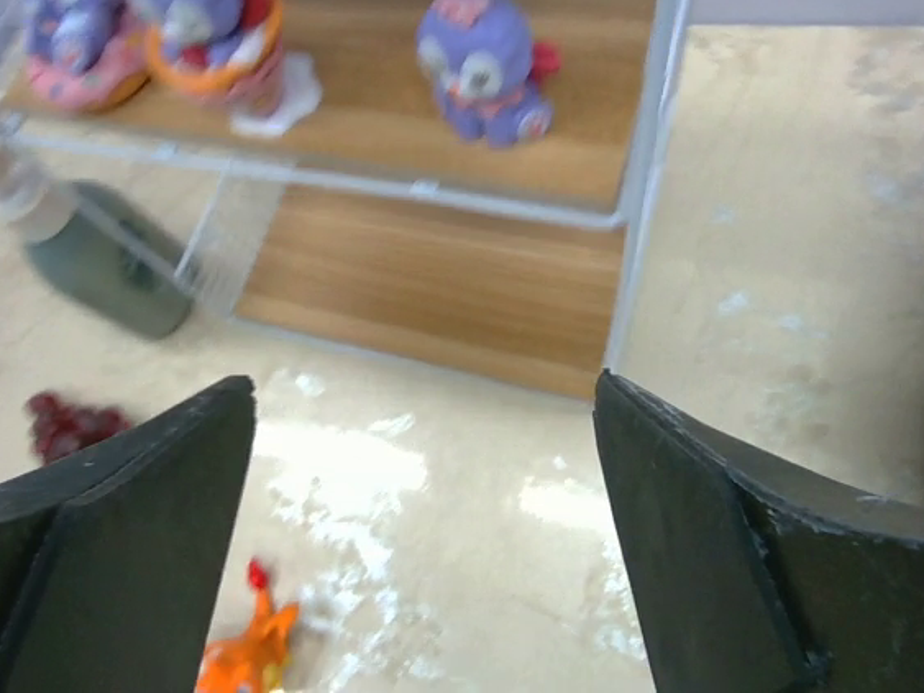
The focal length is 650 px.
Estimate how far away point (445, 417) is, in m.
0.45
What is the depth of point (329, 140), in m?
0.24
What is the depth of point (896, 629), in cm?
5.6
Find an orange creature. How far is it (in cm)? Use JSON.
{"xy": [243, 664], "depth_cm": 36.5}
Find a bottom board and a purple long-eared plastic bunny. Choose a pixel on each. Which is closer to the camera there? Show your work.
Bottom board: at (506, 299), depth: about 46.2 cm
Purple long-eared plastic bunny: at (473, 35), depth: about 18.1 cm
Compare the depths: 18.1 < 46.2
Closer to the camera: purple long-eared plastic bunny
